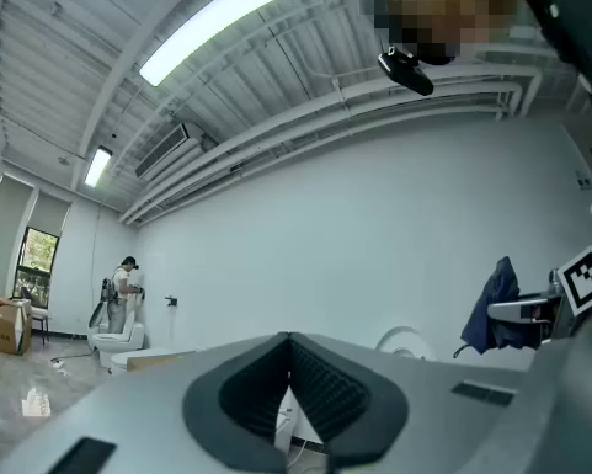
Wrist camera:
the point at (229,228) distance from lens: 1.88 metres
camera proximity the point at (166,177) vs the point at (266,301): the point at (266,301)
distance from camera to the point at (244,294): 1.55 metres
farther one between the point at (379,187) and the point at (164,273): the point at (164,273)
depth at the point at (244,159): 1.83 metres
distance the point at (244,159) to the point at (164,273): 1.94 metres
